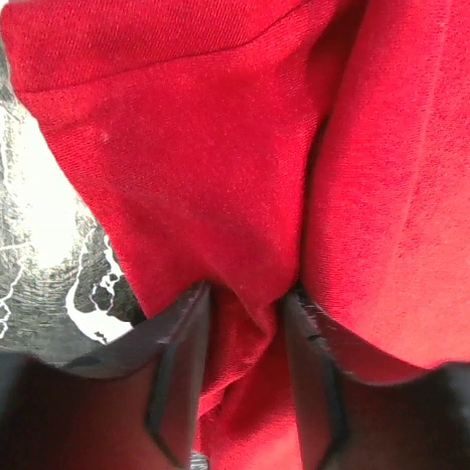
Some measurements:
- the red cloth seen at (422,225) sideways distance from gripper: 7 centimeters right
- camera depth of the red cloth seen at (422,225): 16 centimeters
